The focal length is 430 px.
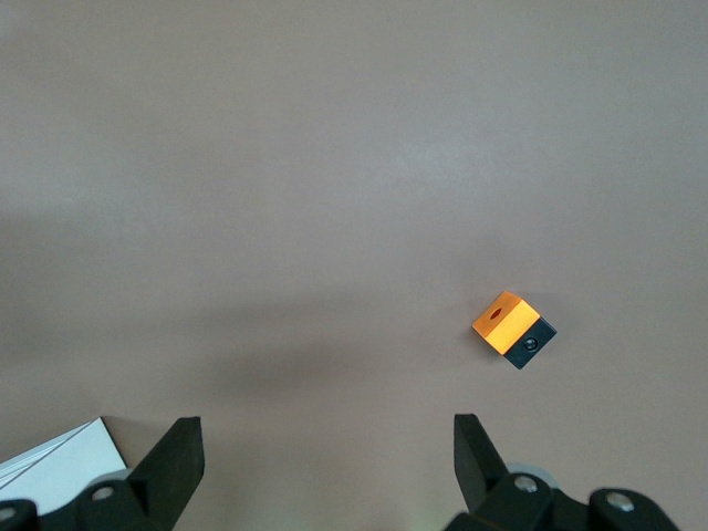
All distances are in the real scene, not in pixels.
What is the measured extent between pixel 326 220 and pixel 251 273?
13.6cm

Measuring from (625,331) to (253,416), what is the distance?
0.570 m

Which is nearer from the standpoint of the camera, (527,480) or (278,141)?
(527,480)

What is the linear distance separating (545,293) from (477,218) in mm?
150

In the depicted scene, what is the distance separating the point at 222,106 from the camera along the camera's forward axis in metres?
0.602

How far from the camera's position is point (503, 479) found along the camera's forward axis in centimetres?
11.1

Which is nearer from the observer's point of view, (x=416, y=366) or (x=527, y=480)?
(x=527, y=480)

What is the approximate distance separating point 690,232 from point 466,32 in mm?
425

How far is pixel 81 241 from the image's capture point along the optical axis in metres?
0.631

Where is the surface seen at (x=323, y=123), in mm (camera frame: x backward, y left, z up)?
(-601, 46, 202)

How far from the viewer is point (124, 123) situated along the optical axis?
609mm

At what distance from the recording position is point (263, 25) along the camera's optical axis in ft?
1.926

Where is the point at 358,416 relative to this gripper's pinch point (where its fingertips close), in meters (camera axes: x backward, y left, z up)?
(-0.487, -0.014, -0.168)

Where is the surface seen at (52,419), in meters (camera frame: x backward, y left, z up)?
(-0.664, 0.476, -0.239)

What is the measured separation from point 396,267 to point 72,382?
1.738 feet

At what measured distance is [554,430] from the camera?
0.646 meters

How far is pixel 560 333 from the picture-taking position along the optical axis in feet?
2.056

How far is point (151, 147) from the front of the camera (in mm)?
612

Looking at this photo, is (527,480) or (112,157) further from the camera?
(112,157)

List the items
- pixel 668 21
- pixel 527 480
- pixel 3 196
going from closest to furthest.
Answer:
pixel 527 480
pixel 668 21
pixel 3 196

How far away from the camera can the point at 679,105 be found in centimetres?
58.4

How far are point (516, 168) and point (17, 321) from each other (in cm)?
77.6

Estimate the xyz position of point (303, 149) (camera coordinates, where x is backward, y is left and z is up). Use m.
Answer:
(-0.607, 0.075, 0.166)

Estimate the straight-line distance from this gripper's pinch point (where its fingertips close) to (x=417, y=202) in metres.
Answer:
0.482

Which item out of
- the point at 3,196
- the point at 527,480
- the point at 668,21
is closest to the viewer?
the point at 527,480

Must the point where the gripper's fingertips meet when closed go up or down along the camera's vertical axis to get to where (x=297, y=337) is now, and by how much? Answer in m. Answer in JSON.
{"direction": "down", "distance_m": 0.046}

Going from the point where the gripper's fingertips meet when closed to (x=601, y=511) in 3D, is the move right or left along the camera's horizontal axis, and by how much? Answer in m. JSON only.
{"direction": "right", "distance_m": 0.065}
